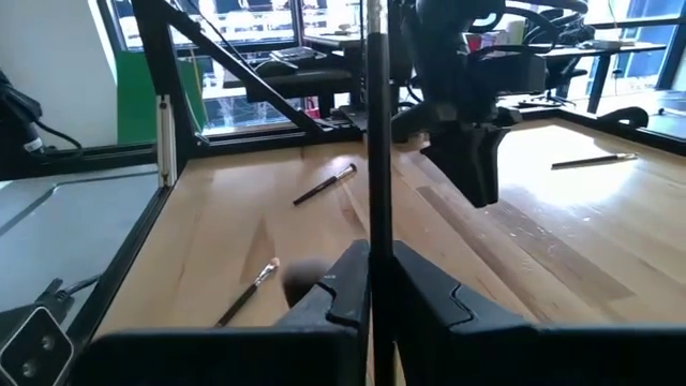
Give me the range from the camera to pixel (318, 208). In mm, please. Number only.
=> 413
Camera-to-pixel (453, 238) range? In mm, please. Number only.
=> 343
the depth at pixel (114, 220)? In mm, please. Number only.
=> 407
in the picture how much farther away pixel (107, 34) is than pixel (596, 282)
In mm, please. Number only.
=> 2570
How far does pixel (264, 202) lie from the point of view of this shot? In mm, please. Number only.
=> 433
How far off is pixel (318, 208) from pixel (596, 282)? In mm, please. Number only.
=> 277
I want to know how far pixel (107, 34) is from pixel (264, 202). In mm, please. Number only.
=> 3349
